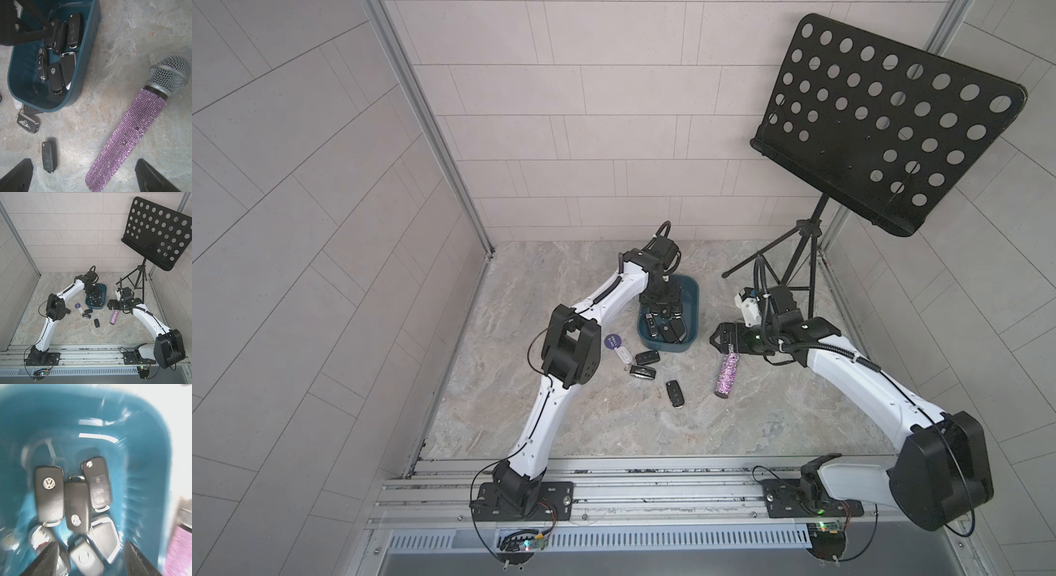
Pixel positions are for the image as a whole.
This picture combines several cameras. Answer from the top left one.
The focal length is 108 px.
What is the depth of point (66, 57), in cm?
24.5
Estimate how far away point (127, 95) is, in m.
0.206
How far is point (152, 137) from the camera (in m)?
0.189
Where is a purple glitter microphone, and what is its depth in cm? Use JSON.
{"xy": [133, 129], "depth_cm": 16.3}
